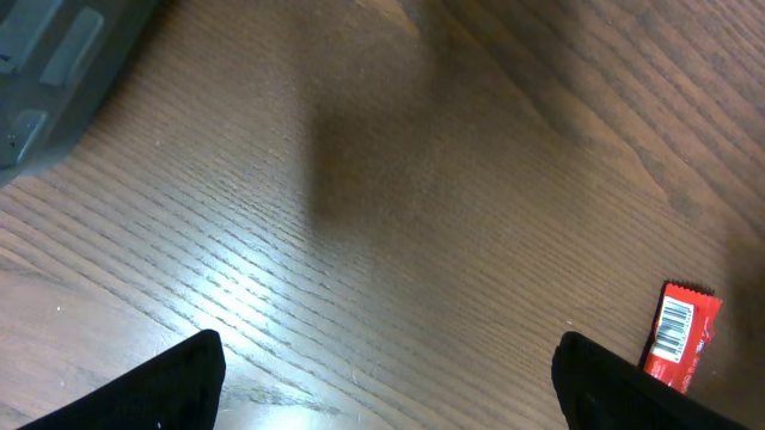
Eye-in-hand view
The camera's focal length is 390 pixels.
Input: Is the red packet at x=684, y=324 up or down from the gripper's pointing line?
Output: Down
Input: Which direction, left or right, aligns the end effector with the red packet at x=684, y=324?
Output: Right
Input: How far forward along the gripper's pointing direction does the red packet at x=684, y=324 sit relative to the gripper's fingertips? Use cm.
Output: 10.0 centimeters
